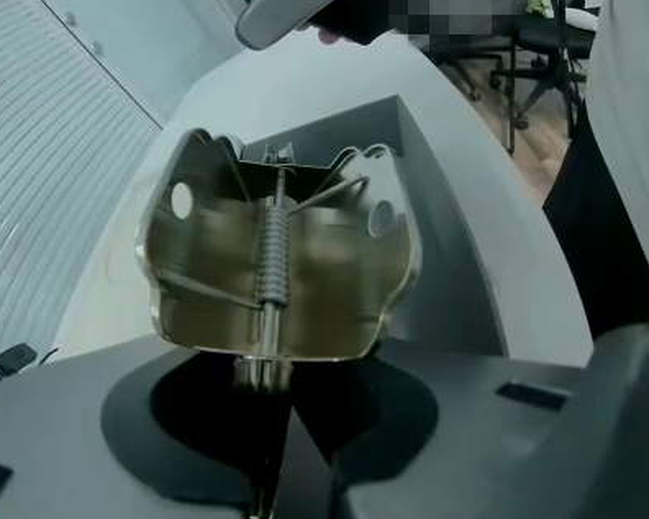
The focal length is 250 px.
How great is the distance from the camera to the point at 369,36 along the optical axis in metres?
0.134

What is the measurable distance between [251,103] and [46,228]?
44.3 cm

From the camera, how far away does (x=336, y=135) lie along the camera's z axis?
6.76 inches

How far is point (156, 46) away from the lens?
472mm

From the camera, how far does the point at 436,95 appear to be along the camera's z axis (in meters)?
0.203

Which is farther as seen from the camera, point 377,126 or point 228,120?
point 228,120

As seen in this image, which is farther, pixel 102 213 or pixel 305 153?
pixel 102 213

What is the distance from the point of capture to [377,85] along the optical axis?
24.0 cm

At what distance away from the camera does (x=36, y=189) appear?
24.3 cm

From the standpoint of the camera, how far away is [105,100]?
34.8 cm

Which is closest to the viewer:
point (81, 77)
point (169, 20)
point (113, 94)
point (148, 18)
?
point (81, 77)

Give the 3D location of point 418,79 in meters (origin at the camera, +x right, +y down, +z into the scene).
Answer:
(0.111, -0.183, 0.220)

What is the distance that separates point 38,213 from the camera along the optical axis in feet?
0.825

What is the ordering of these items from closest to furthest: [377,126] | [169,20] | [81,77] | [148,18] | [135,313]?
1. [135,313]
2. [377,126]
3. [81,77]
4. [148,18]
5. [169,20]

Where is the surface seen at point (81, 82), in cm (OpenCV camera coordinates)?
(-52.9, -37.1, 28.2)

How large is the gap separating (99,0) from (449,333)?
0.990 m

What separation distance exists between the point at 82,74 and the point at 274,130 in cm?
52.6

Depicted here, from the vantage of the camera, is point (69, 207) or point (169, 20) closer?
point (69, 207)

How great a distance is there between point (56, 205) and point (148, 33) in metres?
0.650

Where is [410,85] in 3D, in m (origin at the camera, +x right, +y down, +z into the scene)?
(0.101, -0.176, 0.222)

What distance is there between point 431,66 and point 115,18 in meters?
0.835

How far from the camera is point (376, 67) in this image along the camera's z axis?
0.257 meters

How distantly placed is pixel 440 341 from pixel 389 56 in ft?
1.076
